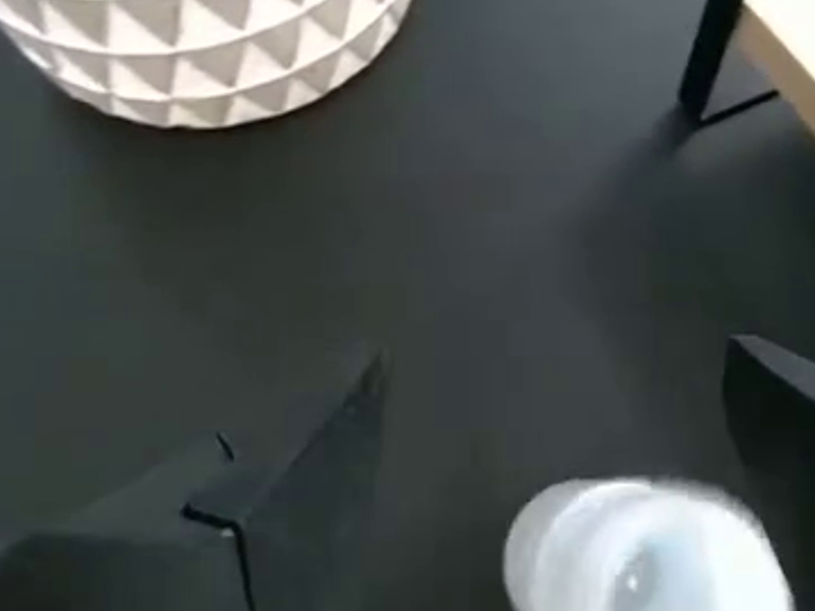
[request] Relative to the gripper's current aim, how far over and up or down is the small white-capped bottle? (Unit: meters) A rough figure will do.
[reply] Right by 0.02 m, down by 0.06 m
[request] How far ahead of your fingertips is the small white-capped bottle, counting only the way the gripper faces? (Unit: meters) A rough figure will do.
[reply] 0.02 m
